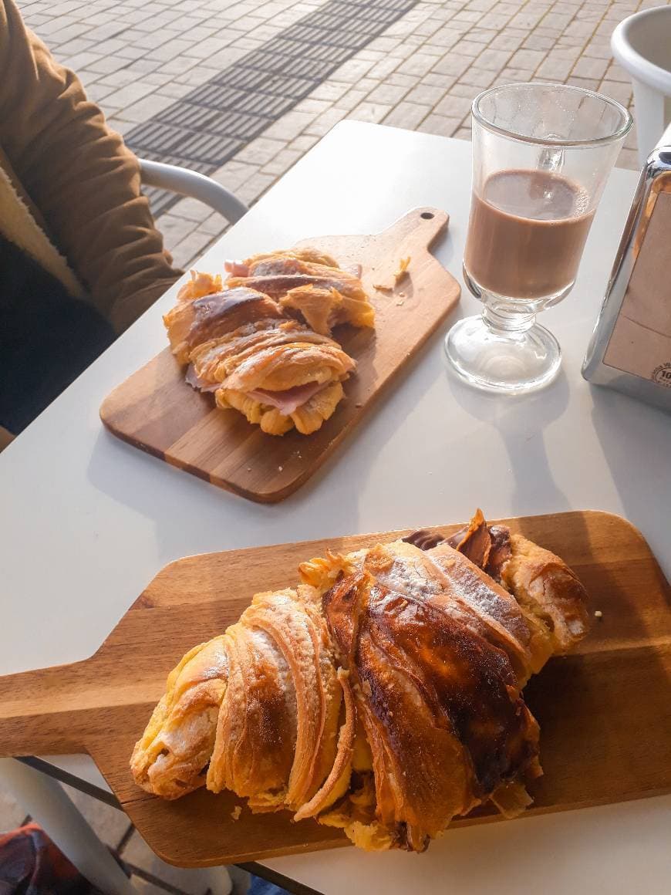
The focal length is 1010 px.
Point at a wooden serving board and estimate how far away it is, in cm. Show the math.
Position in the image: (294, 454)
Endpoints: (167, 460), (443, 269)
Size in pixels = √((443 − 167)² + (460 − 269)²) = 336 px
Physical size ≈ 17.1 cm
Depth = focal length × physical size / size in pixels = 1010 × 17.1 / 336 = 51.4 cm
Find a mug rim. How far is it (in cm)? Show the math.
Position in the image: (551, 140)
Endpoints: (470, 107), (632, 123)
Size in pixels = √((632 − 470)² + (123 − 107)²) = 163 px
Physical size ≈ 7.2 cm
Depth = focal length × physical size / size in pixels = 1010 × 7.2 / 163 = 44.6 cm
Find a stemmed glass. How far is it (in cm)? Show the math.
Position in the image: (527, 223)
Endpoints: (493, 390), (560, 86)
Size in pixels = √((560 − 493)² + (390 − 86)²) = 311 px
Physical size ≈ 14.9 cm
Depth = focal length × physical size / size in pixels = 1010 × 14.9 / 311 = 48.4 cm
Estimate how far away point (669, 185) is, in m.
0.433
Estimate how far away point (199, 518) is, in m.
0.471
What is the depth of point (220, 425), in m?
0.501
